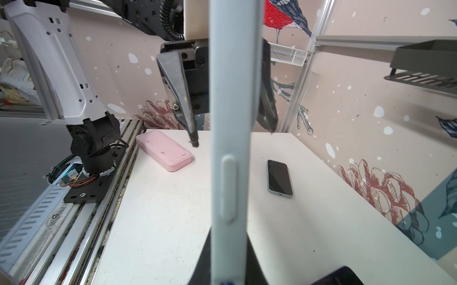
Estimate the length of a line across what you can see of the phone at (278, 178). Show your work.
Physical size ≈ 7.8 cm
Opposite edges: (267, 179), (290, 178)
Size in pixels = √((290 − 267)² + (179 − 178)²) = 23 px
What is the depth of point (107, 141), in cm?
38.4
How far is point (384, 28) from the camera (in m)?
0.495
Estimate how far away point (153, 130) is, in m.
0.655
